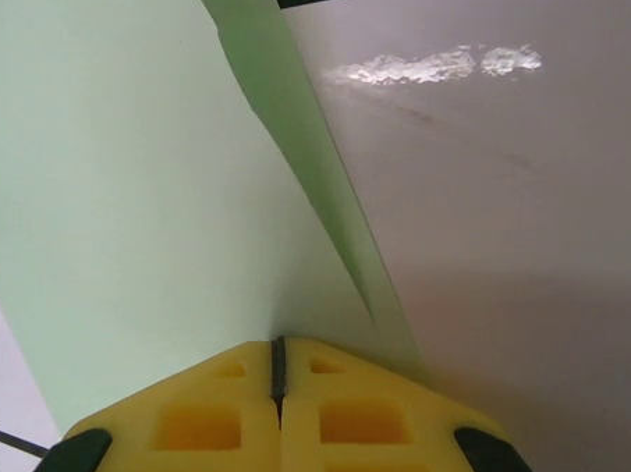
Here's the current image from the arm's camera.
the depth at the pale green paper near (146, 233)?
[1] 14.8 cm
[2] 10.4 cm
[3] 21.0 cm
[2]
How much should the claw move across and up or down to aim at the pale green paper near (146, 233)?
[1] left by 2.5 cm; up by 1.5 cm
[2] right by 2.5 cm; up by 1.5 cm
[1]
